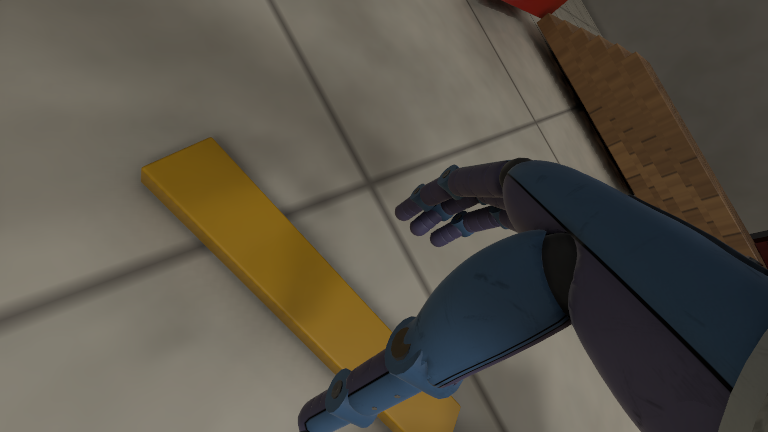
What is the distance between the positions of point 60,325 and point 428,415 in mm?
242

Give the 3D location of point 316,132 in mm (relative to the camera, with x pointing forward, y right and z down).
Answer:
(301, -68, -84)

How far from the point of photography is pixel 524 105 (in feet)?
2.396

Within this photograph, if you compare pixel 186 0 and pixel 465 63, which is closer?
pixel 186 0

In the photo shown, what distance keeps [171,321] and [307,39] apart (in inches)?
12.28

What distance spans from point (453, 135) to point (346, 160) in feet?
0.734

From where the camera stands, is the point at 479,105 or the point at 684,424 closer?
the point at 684,424

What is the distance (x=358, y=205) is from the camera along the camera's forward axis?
0.301m

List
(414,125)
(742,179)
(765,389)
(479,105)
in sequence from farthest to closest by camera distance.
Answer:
(742,179) → (479,105) → (414,125) → (765,389)

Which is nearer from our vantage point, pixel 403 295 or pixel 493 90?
pixel 403 295

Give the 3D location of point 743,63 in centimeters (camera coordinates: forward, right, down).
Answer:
(244.3, 291.7, -123.8)

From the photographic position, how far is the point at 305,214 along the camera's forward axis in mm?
261

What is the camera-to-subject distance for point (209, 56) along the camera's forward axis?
259mm

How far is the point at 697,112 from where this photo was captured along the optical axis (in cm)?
269.3

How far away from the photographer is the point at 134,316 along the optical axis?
0.171m

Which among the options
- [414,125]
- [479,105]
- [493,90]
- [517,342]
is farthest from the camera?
[493,90]

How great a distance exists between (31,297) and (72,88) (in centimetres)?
13.0

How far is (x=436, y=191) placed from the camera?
189 mm

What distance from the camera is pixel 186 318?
185 millimetres

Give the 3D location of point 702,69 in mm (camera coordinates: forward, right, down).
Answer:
(2593, 2743, -1262)

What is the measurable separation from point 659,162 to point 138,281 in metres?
1.216

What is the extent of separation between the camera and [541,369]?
0.390 m

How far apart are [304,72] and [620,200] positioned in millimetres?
319
